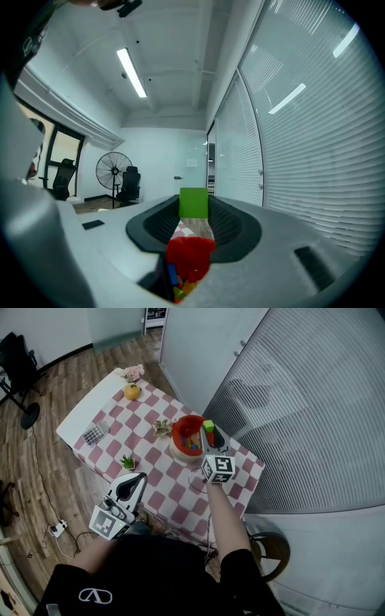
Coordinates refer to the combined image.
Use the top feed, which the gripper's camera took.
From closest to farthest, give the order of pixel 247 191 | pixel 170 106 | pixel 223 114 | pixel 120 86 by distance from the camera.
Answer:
pixel 247 191 < pixel 223 114 < pixel 120 86 < pixel 170 106

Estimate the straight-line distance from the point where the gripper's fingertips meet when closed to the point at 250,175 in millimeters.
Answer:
759

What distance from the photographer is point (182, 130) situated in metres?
2.746

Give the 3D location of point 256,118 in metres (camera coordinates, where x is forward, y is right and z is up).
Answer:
(0.623, 0.509, 0.264)

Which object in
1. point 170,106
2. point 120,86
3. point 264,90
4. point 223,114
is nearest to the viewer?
point 264,90

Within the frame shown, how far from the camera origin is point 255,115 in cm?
63.0

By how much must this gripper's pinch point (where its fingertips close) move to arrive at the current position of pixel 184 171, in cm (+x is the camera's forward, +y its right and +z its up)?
(231.6, -21.5, -50.5)

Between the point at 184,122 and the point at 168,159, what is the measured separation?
50.83 inches

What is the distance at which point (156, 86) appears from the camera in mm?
2150

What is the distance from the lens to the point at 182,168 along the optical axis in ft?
8.014

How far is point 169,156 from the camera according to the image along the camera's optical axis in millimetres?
2531

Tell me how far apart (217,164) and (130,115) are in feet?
11.456

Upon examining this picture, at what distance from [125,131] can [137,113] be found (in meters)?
0.804

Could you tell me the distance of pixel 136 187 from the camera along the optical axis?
2200 mm

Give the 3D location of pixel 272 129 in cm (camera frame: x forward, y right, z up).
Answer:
(46.6, 51.1, 14.4)

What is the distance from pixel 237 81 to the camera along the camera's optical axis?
2.890ft

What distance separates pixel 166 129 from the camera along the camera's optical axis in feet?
9.043

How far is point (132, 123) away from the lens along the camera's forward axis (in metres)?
2.824

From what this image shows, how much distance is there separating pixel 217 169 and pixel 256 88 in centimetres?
128.2

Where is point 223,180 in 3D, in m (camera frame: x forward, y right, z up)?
(1.261, 0.439, -0.435)

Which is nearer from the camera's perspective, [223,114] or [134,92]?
[223,114]

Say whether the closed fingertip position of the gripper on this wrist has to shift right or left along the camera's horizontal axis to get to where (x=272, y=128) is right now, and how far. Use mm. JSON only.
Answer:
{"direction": "right", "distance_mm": 517}

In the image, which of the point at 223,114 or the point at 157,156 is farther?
the point at 157,156

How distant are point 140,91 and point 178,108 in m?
1.521

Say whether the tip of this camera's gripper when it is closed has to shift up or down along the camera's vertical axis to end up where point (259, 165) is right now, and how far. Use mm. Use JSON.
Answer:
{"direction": "down", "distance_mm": 47}

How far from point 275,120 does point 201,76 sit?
2.054 metres

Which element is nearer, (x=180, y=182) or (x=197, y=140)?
(x=180, y=182)
